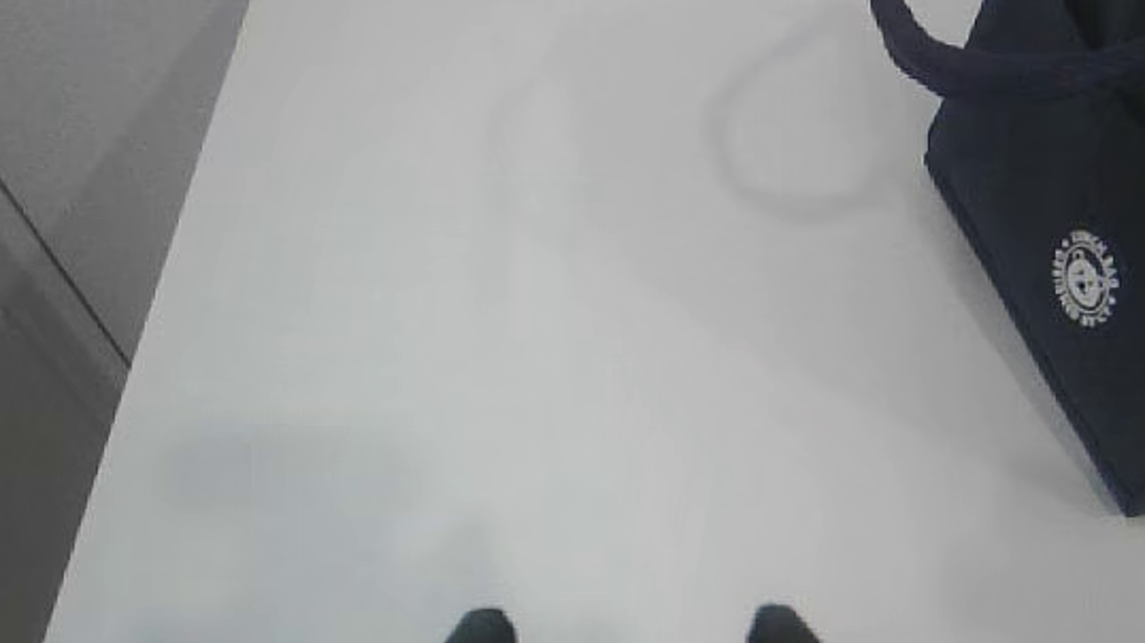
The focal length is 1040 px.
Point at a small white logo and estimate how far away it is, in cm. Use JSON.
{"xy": [1086, 279], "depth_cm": 36.7}
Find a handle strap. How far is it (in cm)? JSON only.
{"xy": [958, 73], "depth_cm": 32.6}
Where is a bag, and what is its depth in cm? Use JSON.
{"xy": [1105, 158], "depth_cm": 34.1}
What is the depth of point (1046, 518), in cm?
39.1
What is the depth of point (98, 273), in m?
0.860
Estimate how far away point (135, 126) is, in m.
0.756
